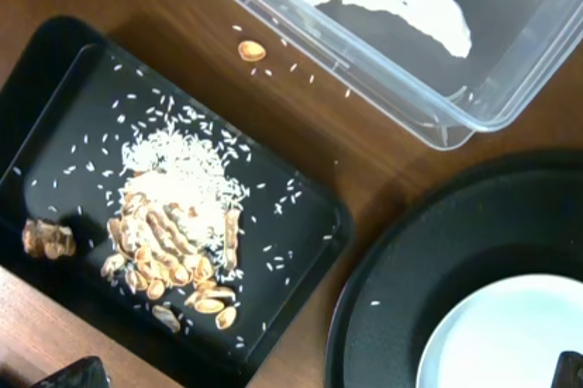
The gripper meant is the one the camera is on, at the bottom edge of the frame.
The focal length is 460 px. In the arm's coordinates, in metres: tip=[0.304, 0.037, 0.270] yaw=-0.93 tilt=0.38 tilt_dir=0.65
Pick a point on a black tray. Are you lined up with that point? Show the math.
Black tray: at (75, 73)
Spot straight below the gripper: (334, 233)
Gap right in the image ≈ -0.210 m
Gap up in the image ≈ 0.127 m
Image right, in the arm's axes = (cos(yaw), sin(yaw)) = (cos(-0.93), sin(-0.93)) = (0.598, -0.802)
Image up, in the arm's axes = (-sin(yaw), cos(yaw)) = (0.802, 0.598)
Move = gap right × image right + gap up × image up = -0.210 × (0.598, -0.802) + 0.127 × (0.802, 0.598) = (-0.024, 0.244) m
Target = tip + move = (0.304, 0.037) + (-0.024, 0.244) = (0.280, 0.281) m
Length of the move = √((-0.024)² + 0.244²) = 0.245 m
Lined up (within 0.02 m)? 0.245 ≥ 0.02, so no
